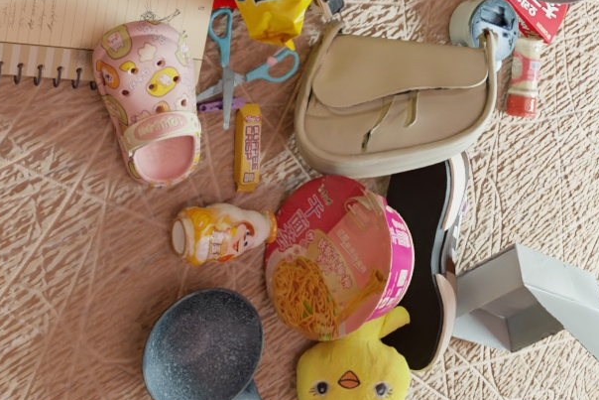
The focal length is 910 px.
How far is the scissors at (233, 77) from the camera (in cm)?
97.8
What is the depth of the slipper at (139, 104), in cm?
88.4
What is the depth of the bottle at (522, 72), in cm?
123.7
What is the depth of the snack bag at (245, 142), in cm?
100.8
